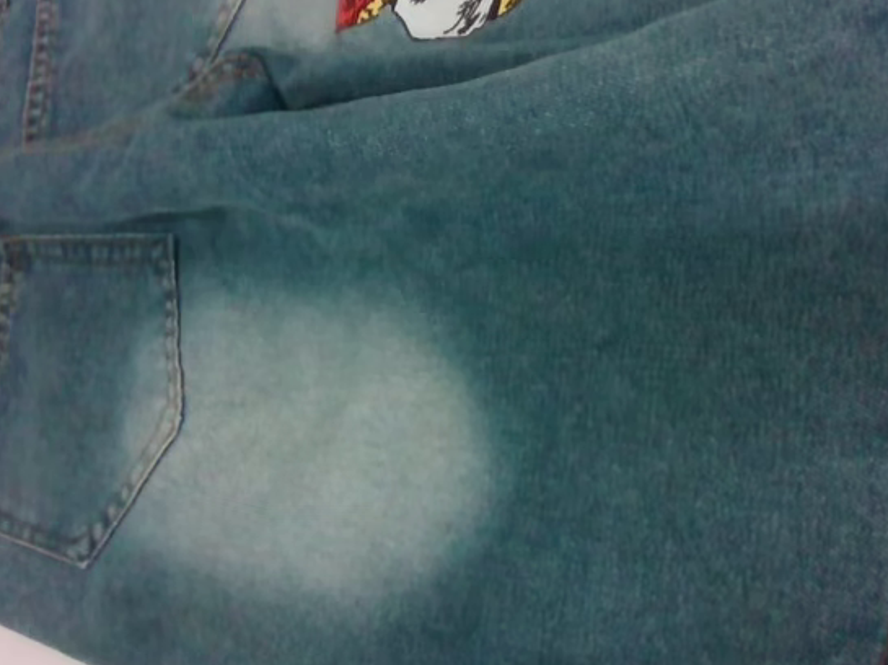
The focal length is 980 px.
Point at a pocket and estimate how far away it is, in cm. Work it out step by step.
Pixel: (72, 421)
Endpoints: (40, 552), (112, 237)
Size in the image = sqrt((112 - 40)^2 + (552 - 237)^2) = 323 px
Physical size ≈ 11.2 cm
Depth = focal length * physical size / size in the image = 980 * 11.2 / 323 = 34.0 cm
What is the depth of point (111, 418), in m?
0.336
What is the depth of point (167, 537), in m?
0.309
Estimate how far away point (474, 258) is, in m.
0.258
